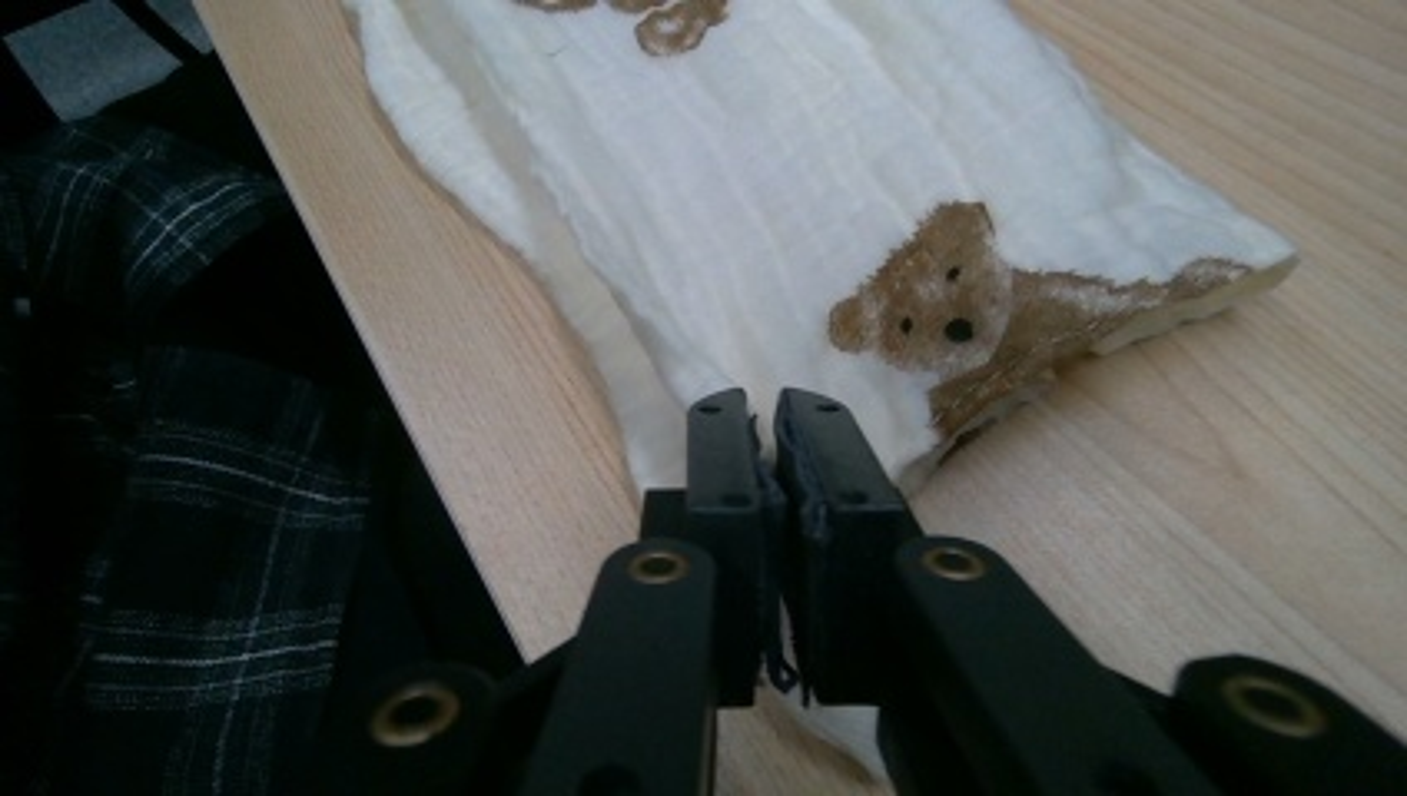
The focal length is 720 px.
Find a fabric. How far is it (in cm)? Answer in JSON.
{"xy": [824, 197], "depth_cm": 14.6}
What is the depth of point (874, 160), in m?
0.15
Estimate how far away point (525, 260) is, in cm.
16.0
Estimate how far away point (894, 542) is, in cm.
7.3
